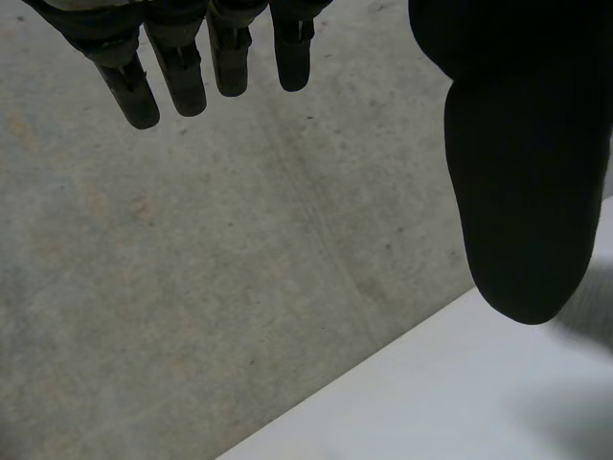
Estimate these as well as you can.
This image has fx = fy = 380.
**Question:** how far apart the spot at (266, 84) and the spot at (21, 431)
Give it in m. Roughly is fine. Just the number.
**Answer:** 0.65

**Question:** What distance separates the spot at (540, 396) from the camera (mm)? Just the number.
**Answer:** 386

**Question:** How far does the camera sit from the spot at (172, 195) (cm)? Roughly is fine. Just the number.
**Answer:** 61

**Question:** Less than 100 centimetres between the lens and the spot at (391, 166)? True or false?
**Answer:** True.

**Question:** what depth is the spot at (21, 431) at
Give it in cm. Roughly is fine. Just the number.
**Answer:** 54

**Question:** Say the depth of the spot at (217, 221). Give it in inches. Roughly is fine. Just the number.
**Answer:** 25

